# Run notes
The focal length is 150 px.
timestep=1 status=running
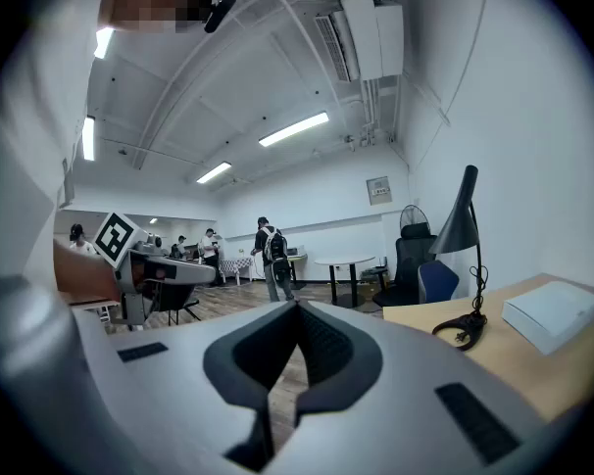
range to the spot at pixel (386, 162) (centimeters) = 267
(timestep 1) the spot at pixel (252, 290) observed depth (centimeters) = 357
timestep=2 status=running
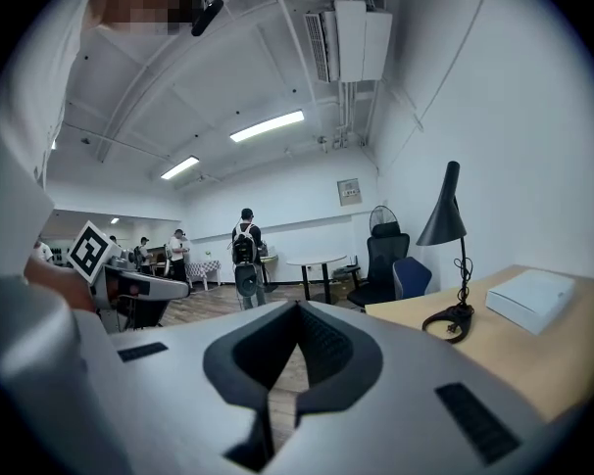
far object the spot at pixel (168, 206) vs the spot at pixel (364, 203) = spot at pixel (168, 206)
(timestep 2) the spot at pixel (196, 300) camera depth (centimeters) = 277
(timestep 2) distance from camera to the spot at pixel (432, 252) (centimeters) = 135
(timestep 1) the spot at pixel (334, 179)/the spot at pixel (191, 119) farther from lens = spot at pixel (334, 179)
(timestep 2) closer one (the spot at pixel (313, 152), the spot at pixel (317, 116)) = spot at pixel (317, 116)
